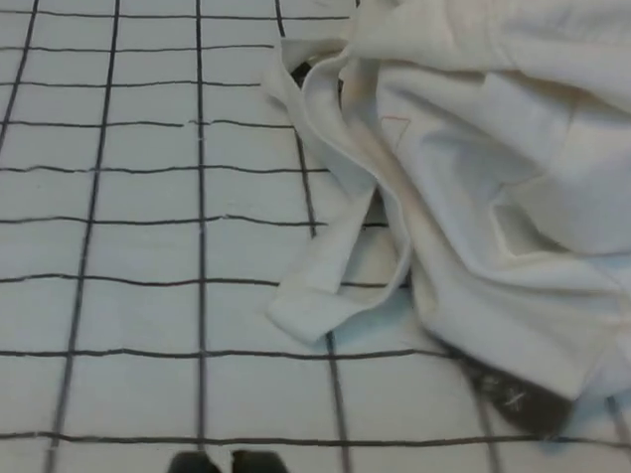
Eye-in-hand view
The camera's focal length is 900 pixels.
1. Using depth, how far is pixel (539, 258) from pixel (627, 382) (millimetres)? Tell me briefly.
I'd say 52 millimetres.
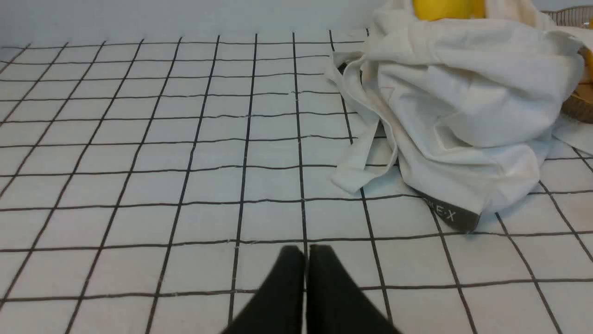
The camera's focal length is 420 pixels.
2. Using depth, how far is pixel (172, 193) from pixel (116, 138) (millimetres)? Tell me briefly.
I'd say 94 millimetres.
